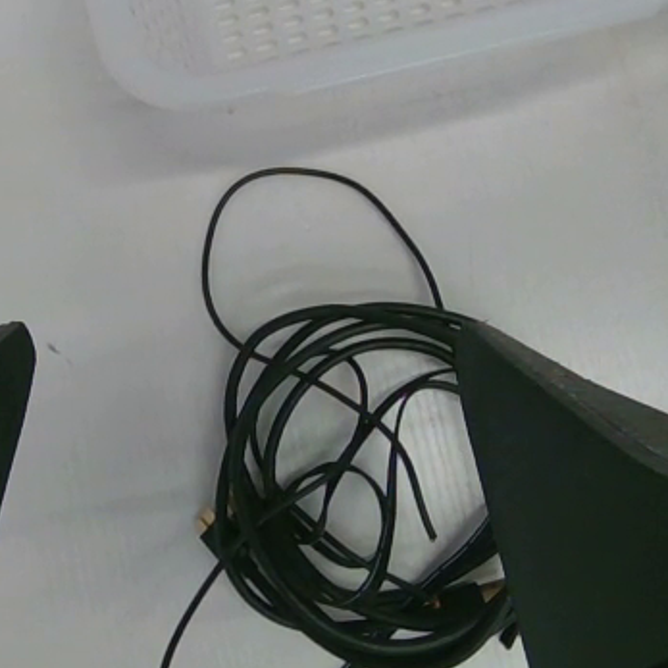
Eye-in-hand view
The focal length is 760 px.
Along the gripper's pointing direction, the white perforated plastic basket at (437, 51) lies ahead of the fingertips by 148 mm.
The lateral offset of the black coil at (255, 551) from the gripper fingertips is 4 mm to the right.
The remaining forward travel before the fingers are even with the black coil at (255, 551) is 20 mm.
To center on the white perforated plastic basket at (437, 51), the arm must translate right.
